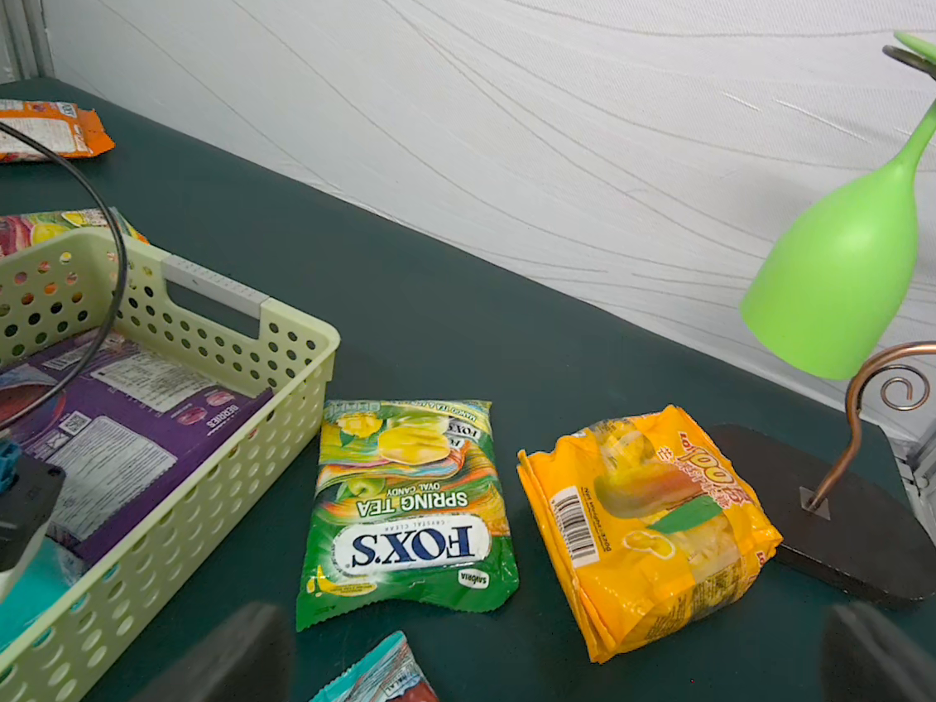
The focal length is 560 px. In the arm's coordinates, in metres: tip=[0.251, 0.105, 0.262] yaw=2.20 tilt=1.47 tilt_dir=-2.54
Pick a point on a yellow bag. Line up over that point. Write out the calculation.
Yellow bag: at (654, 526)
Spot straight below the gripper: below the image
Error right in the image ~ 0.131 m
Error up in the image ~ 0.202 m
Image right, in the arm's axes = (cos(yaw), sin(yaw)) = (cos(2.20), sin(2.20)) = (-0.589, 0.808)
Image up, in the arm's axes = (-sin(yaw), cos(yaw)) = (-0.808, -0.589)
Move = error right * image right + error up * image up = 0.131 * (-0.589, 0.808) + 0.202 * (-0.808, -0.589) = (-0.240, -0.013) m
New position = tip + move = (0.251, 0.105) + (-0.240, -0.013) = (0.011, 0.092) m
Length of the move = sqrt((-0.240)**2 + (-0.013)**2) = 0.240 m
Lined up before moving (within 0.02 m)? 0.240 >= 0.02, so no
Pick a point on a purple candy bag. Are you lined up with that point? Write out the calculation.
Purple candy bag: at (136, 430)
Spot straight below the gripper: below the image
Error right in the image ~ -0.215 m
Error up in the image ~ 0.212 m
Image right, in the arm's axes = (cos(yaw), sin(yaw)) = (cos(2.20), sin(2.20)) = (-0.589, 0.808)
Image up, in the arm's axes = (-sin(yaw), cos(yaw)) = (-0.808, -0.589)
Move = error right * image right + error up * image up = -0.215 * (-0.589, 0.808) + 0.212 * (-0.808, -0.589) = (-0.045, -0.299) m
New position = tip + move = (0.251, 0.105) + (-0.045, -0.299) = (0.206, -0.194) m
Length of the move = sqrt((-0.045)**2 + (-0.299)**2) = 0.302 m
Lined up (within 0.02 m)? 0.302 >= 0.02, so no
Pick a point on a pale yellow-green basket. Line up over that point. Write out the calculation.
Pale yellow-green basket: at (215, 472)
Spot straight below the gripper: below the image
Error right in the image ~ -0.142 m
Error up in the image ~ 0.165 m
Image right, in the arm's axes = (cos(yaw), sin(yaw)) = (cos(2.20), sin(2.20)) = (-0.589, 0.808)
Image up, in the arm's axes = (-sin(yaw), cos(yaw)) = (-0.808, -0.589)
Move = error right * image right + error up * image up = -0.142 * (-0.589, 0.808) + 0.165 * (-0.808, -0.589) = (-0.050, -0.212) m
New position = tip + move = (0.251, 0.105) + (-0.050, -0.212) = (0.201, -0.107) m
Length of the move = sqrt((-0.050)**2 + (-0.212)**2) = 0.218 m
Lined up before moving (within 0.02 m)? 0.218 >= 0.02, so no
